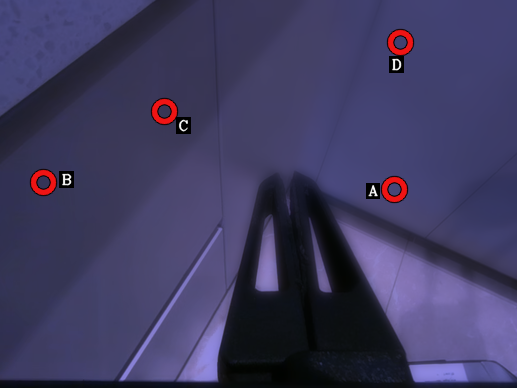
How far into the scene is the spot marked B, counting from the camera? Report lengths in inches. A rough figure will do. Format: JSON {"answer_in": 7}
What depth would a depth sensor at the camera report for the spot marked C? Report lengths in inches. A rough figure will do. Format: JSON {"answer_in": 10}
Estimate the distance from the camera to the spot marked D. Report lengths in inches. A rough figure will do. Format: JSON {"answer_in": 22}
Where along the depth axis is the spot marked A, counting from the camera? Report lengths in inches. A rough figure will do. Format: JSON {"answer_in": 33}
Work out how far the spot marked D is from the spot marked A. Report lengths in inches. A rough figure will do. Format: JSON {"answer_in": 15}
